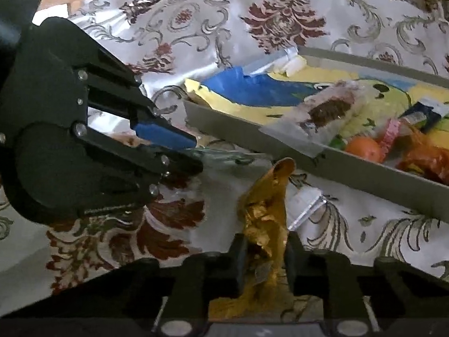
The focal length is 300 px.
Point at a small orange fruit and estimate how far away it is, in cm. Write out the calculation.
Position in the image: (365, 148)
Endpoints: (349, 141), (382, 154)
Size in the image = √((382 − 349)² + (154 − 141)²) = 35 px
Real size ≈ 3.0 cm
Depth = focal length × real size ÷ size in the image = 300 × 3.0 ÷ 35 = 25.7 cm
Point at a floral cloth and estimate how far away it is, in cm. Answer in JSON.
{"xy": [285, 12], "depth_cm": 52.0}
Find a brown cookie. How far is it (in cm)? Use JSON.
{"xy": [328, 110], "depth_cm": 26.3}
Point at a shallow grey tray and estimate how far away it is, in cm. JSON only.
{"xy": [382, 189], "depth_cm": 21.9}
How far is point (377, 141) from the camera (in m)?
0.250
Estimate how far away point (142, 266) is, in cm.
8.3
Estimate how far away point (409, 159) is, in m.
0.224
